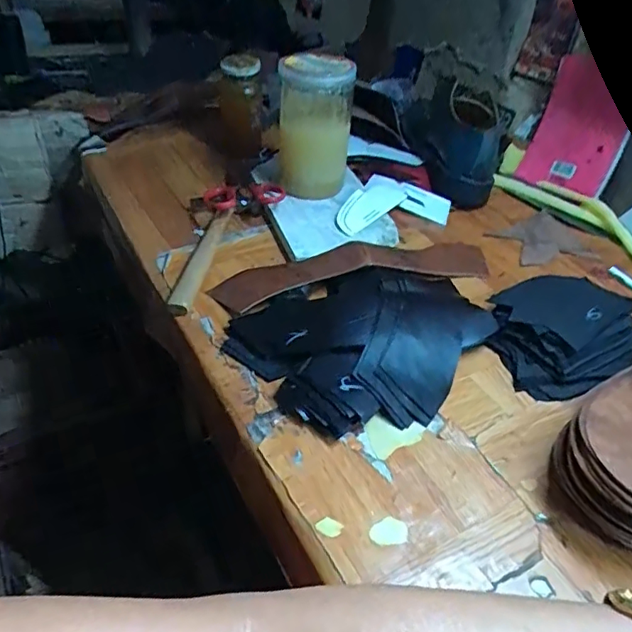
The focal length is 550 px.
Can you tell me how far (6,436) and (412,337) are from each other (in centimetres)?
83.2

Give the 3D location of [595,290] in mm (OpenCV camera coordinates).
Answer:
(298, -27, 592)

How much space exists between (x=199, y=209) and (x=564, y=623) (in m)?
0.623

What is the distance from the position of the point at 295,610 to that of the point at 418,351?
1.032 feet

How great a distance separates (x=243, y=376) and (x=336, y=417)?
0.101 m

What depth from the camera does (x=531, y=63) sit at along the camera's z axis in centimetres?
95.1

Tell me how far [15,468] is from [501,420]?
0.903 meters

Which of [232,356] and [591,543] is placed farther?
[232,356]

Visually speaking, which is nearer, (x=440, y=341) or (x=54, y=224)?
(x=440, y=341)

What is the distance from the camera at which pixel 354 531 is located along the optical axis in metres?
0.405

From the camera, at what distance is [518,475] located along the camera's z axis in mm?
452

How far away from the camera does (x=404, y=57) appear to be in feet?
3.872

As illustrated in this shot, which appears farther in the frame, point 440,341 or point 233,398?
point 440,341

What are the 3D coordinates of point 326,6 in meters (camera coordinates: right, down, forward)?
(0.025, -0.759, 1.363)

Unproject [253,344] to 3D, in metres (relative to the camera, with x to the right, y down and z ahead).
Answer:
(-0.061, 0.027, 0.540)

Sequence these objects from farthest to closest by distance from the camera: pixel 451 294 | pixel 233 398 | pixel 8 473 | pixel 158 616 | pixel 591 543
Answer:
pixel 8 473 → pixel 451 294 → pixel 233 398 → pixel 591 543 → pixel 158 616

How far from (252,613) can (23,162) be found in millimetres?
1023

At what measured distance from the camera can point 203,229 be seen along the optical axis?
0.723 m

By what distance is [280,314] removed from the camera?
562 mm

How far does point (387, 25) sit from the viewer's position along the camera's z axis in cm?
116.9

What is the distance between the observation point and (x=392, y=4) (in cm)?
115.0

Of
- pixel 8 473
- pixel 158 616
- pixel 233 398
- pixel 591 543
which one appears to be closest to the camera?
pixel 158 616

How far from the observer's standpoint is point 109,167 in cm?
99.0
